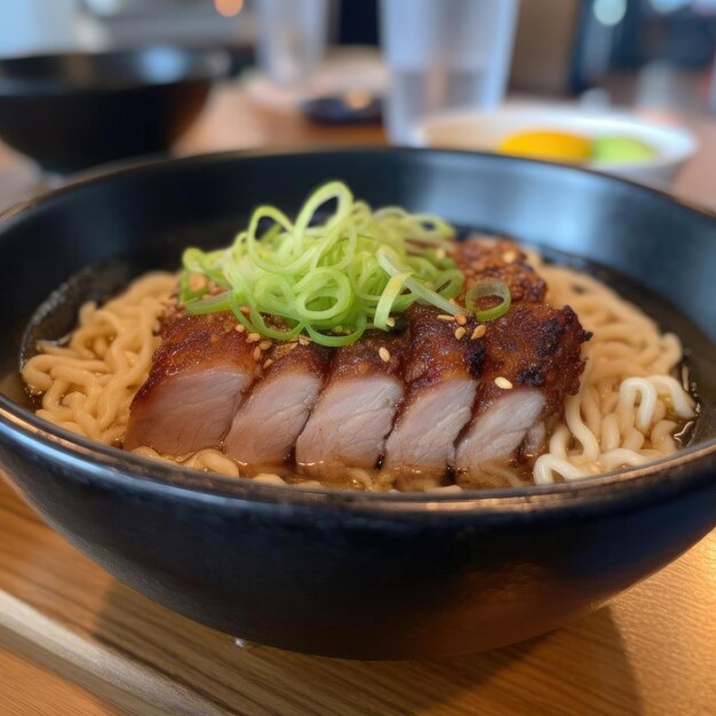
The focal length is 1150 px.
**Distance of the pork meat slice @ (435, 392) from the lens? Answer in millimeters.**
316

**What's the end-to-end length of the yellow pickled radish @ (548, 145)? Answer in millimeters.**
41

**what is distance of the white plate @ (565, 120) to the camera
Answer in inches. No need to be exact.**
22

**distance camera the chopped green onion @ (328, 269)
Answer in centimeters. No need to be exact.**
33

